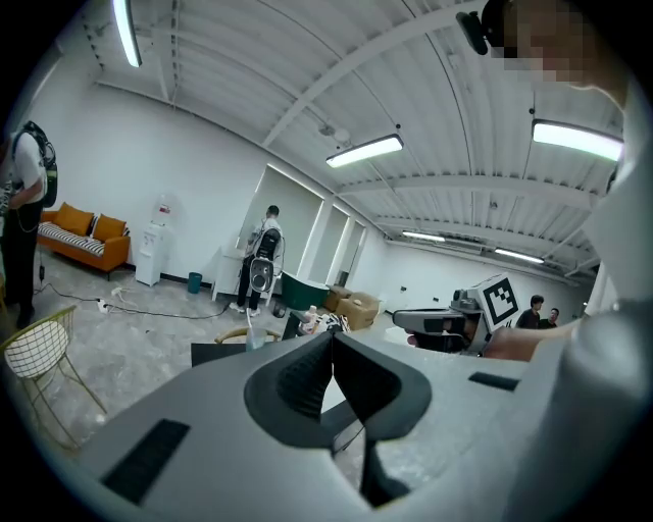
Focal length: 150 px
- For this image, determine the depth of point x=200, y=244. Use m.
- 2.060 meters
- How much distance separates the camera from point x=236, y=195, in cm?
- 228.3 centimeters
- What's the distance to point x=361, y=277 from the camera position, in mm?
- 4756 millimeters
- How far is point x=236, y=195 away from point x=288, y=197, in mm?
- 1033 millimeters
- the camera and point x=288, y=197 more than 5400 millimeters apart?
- no
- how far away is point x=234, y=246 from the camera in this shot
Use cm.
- 245.1 centimeters
